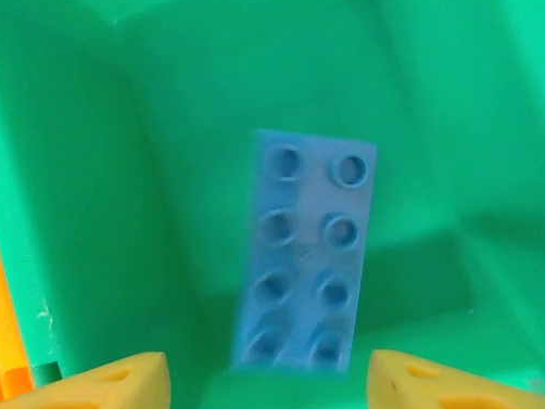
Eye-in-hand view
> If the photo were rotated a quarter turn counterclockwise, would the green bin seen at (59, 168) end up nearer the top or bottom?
bottom
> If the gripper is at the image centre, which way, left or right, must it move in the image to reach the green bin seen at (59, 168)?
left
